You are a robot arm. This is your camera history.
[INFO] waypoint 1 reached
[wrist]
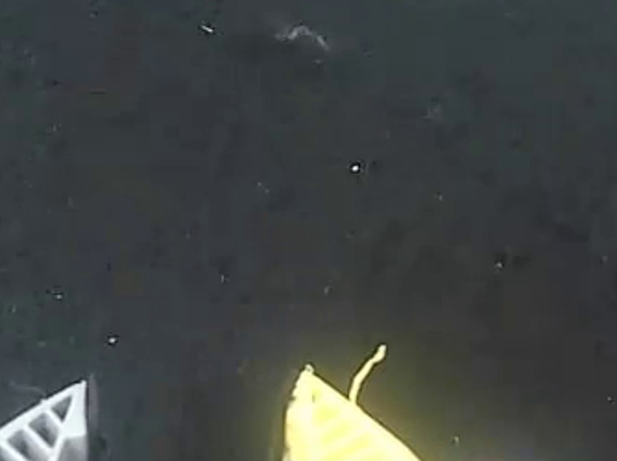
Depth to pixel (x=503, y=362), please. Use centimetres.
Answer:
20.6 cm.
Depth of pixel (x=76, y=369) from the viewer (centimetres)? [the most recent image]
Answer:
It's about 18.4 cm away.
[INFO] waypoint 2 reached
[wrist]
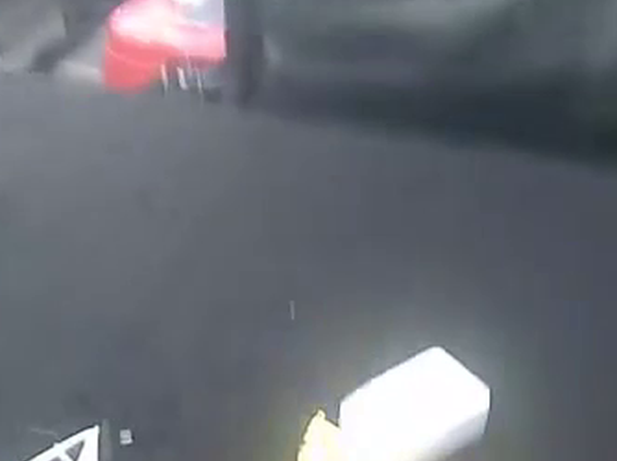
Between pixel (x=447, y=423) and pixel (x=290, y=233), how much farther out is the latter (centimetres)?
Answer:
Depth difference is 10.3 cm.
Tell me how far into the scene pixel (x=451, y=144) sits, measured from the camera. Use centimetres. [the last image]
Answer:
About 45.2 cm from the camera.
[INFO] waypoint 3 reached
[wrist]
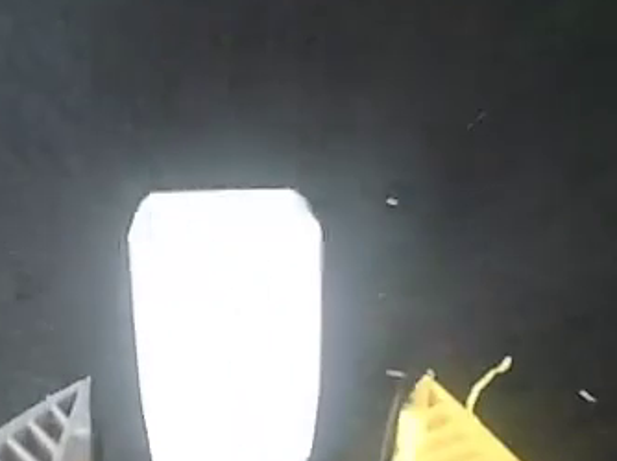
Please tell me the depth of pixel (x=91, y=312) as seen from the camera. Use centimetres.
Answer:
Depth: 15.7 cm.
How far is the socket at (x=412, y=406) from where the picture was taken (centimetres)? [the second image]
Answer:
Roughly 29.0 cm from the viewpoint.
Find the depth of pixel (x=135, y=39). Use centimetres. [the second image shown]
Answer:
Roughly 124.7 cm from the viewpoint.
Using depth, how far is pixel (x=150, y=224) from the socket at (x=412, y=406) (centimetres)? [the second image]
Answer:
16.2 cm
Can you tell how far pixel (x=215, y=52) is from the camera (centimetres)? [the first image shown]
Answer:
Pixel (x=215, y=52) sits about 25.1 cm away.
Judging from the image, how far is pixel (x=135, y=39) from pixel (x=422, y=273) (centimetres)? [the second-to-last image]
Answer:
Close to 97.4 cm.
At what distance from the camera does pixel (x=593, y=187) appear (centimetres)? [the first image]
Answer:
Its depth is about 24.5 cm.
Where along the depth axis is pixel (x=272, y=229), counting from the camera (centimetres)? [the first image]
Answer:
Somewhere near 21.7 cm.
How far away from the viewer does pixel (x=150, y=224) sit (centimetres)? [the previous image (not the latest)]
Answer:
About 39.2 cm from the camera.
